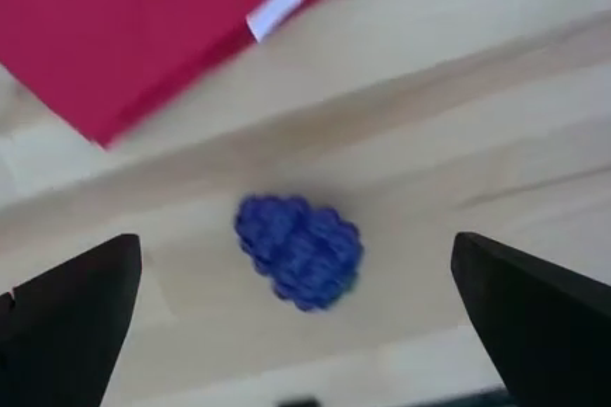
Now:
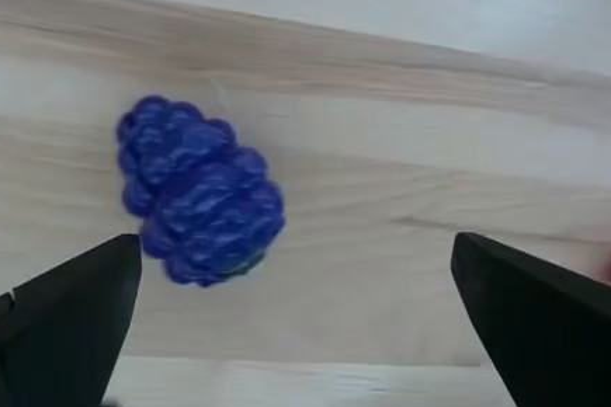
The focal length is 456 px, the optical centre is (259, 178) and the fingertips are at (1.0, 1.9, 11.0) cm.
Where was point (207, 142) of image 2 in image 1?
[288, 219]
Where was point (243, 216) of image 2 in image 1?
[327, 260]
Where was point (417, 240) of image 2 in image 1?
[492, 211]
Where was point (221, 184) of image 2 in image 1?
[306, 244]
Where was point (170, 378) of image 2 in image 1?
[341, 372]
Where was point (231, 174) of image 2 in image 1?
[309, 237]
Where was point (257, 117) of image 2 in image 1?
[325, 177]
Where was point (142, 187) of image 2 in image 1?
[260, 262]
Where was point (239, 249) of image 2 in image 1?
[335, 278]
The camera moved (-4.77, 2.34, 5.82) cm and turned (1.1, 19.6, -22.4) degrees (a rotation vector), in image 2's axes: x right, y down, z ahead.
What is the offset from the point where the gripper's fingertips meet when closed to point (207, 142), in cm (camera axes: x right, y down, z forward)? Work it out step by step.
Same point in image 1: (288, 219)
Lens distortion: small
With the camera's turn undone = (288, 219) rotated by (-1.1, -19.6, 22.4) degrees = (112, 207)
Shift in x = 112 - 207 = -95 px
Pixels from centre = 112 - 259 = -147 px
Depth = (focal length * move right - pixels from centre * move ahead) / shift = (456 * (-4.77) - (-147) * 5.82) / (-95) = (-2175.12 - (-855.54)) / (-95) = -1319.58 / (-95) = 13.9 cm
Right of the camera = (x - centre x) * depth / focal length = (207 - 259) * 13.9 / 456 = -1.6 cm
Down from the camera = (y - centre y) * depth / focal length = (142 - 178) * 13.9 / 456 = -1.1 cm
From the fingertips = (right, down, depth) - fingertips = (-1.6, -1.1, 13.9) - (1.0, 1.9, 11.0) = (-2.6, -3.0, 2.9) cm
Would closing now pinch that exact spot? no
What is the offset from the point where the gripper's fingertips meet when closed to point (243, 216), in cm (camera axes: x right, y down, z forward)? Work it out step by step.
Same point in image 1: (327, 260)
Lens distortion: small
With the camera's turn undone = (327, 260) rotated by (-1.1, -19.6, 22.4) degrees = (134, 260)
Shift in x = 134 - 243 = -109 px
Pixels from centre = 134 - 259 = -125 px
Depth = (focal length * move right - pixels from centre * move ahead) / shift = (456 * (-4.77) - (-125) * 5.82) / (-109) = (-2175.12 - (-727.5)) / (-109) = -1447.62 / (-109) = 13.3 cm
Right of the camera = (x - centre x) * depth / focal length = (243 - 259) * 13.3 / 456 = -0.5 cm
Down from the camera = (y - centre y) * depth / focal length = (216 - 178) * 13.3 / 456 = 1.1 cm
From the fingertips = (right, down, depth) - fingertips = (-0.5, 1.1, 13.3) - (1.0, 1.9, 11.0) = (-1.5, -0.8, 2.3) cm
Would closing now pinch that exact spot? no
